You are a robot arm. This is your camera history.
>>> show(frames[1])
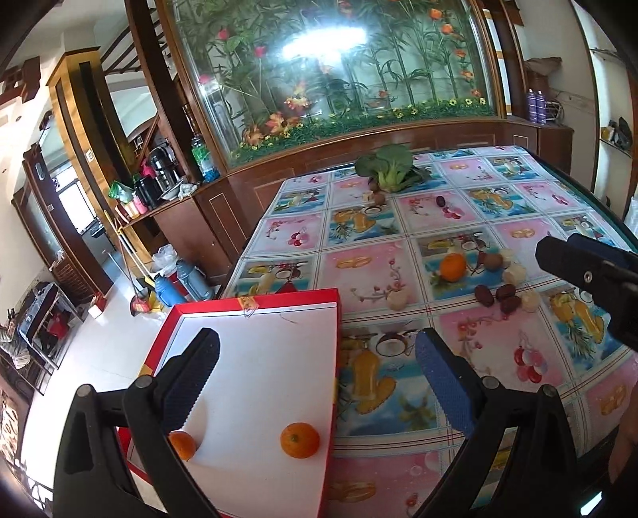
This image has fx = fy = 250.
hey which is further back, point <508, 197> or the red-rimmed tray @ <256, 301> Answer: point <508, 197>
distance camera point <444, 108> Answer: 103.4 cm
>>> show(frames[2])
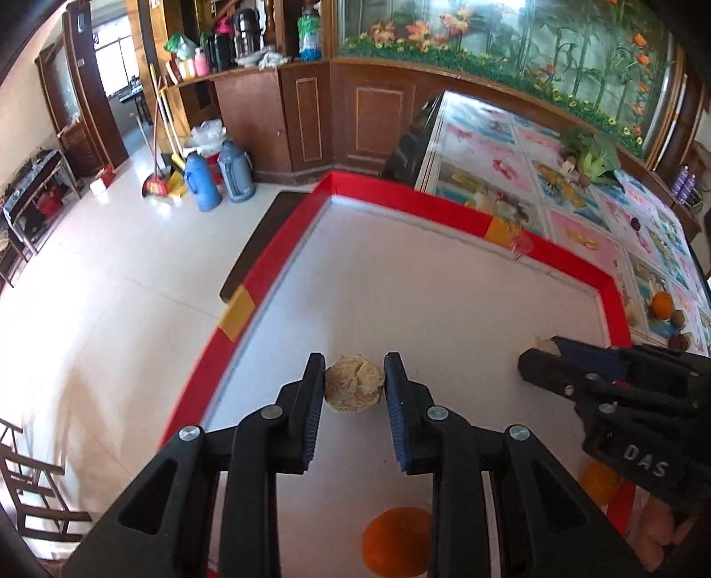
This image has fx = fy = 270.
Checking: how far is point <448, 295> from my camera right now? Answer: 15.8 cm
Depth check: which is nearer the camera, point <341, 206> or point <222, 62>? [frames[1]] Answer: point <341, 206>
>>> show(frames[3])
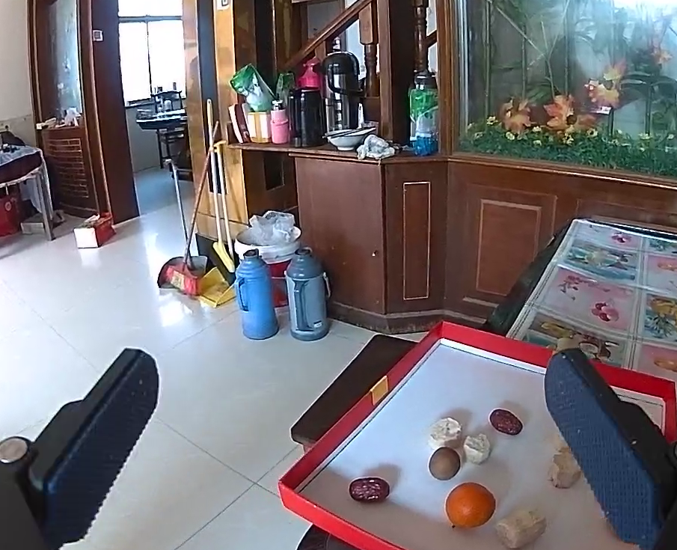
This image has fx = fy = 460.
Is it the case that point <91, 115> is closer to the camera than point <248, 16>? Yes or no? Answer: no
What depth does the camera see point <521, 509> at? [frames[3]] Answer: 27.1 cm
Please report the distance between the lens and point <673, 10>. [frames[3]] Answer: 96.5 cm
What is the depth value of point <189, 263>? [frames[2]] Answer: 111.3 cm
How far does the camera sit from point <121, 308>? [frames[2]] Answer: 97.4 cm
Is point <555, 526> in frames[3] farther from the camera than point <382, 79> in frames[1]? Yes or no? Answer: no
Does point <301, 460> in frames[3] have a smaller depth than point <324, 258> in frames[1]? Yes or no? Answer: yes
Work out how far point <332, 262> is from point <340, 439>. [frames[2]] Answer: 10.3 cm
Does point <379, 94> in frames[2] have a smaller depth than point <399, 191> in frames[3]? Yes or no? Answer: yes
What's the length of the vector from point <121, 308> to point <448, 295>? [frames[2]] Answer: 143.0 cm
